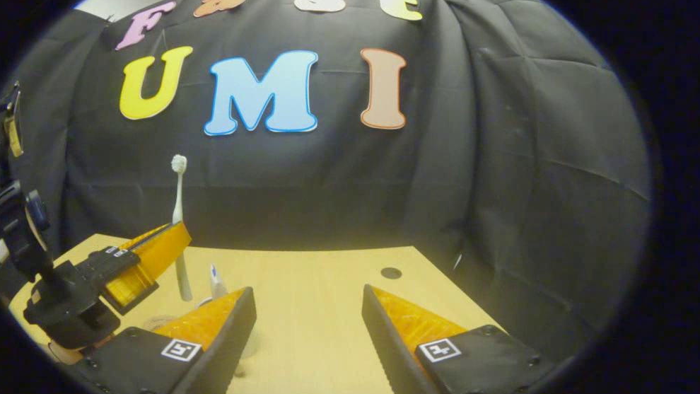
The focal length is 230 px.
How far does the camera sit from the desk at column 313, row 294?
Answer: roughly 43 cm
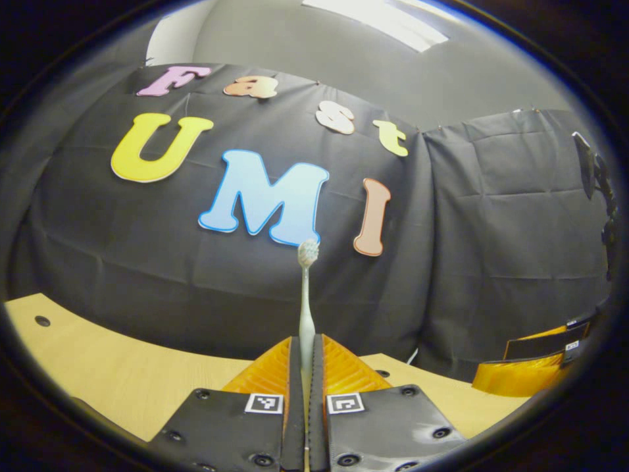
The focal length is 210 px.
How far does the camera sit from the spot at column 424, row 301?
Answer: roughly 95 cm
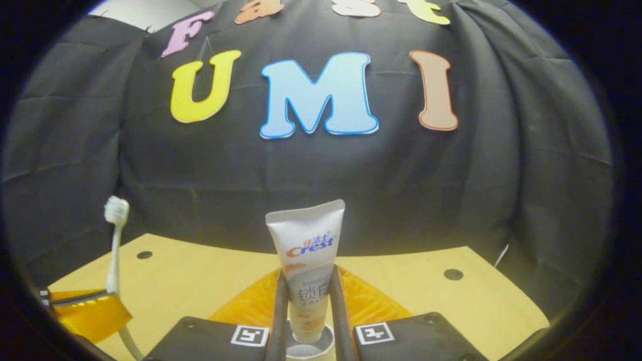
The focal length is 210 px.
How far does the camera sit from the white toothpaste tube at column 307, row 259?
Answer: roughly 11 cm
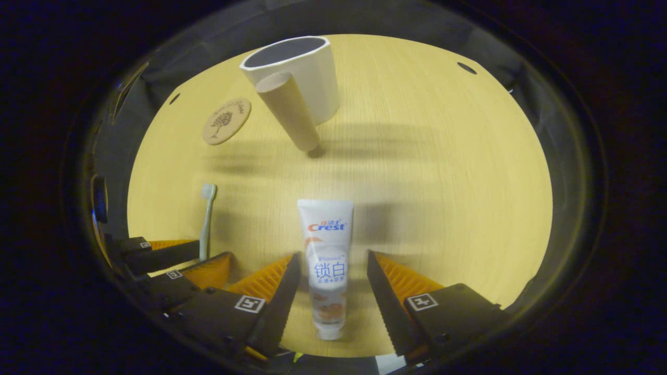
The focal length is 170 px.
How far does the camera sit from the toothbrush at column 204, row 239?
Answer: roughly 15 cm
